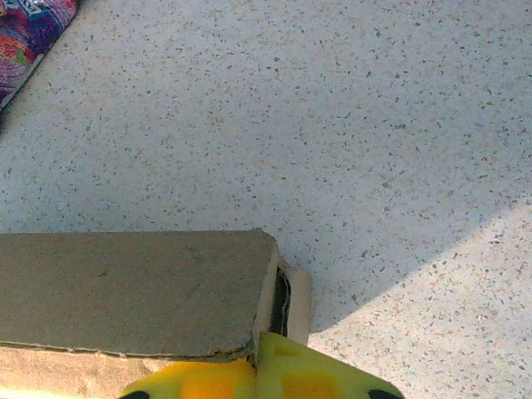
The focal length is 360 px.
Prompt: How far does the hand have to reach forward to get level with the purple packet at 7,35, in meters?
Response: Looks like 0.27m.

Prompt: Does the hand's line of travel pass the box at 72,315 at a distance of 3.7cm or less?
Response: no

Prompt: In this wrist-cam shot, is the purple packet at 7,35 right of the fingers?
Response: no

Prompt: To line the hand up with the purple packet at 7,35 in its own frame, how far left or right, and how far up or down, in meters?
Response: You'd move 0.21m left and 0.08m up.

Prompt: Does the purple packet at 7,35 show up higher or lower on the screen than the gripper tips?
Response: The purple packet at 7,35 is higher in the shot.

